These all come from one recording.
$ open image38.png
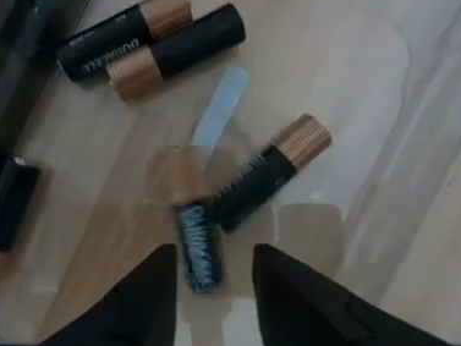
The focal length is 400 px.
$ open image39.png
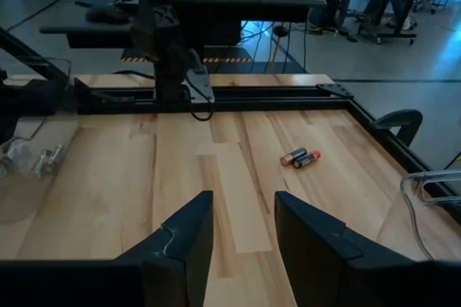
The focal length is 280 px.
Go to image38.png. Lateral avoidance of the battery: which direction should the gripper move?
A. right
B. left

A.

